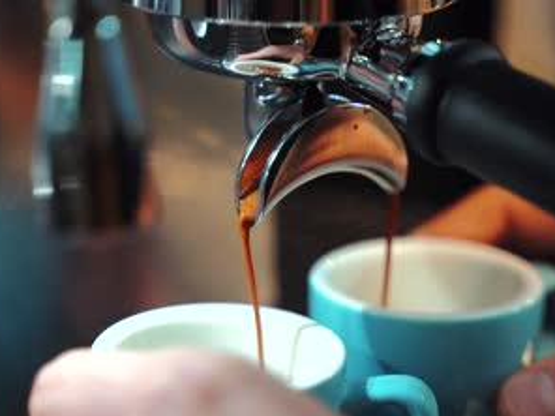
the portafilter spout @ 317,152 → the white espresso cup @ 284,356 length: 6 centimeters
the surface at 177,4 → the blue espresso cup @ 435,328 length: 15 centimeters
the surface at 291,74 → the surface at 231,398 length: 9 centimeters
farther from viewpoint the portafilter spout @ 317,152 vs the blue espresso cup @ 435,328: the blue espresso cup
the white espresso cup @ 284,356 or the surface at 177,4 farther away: the white espresso cup @ 284,356
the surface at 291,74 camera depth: 42 centimeters
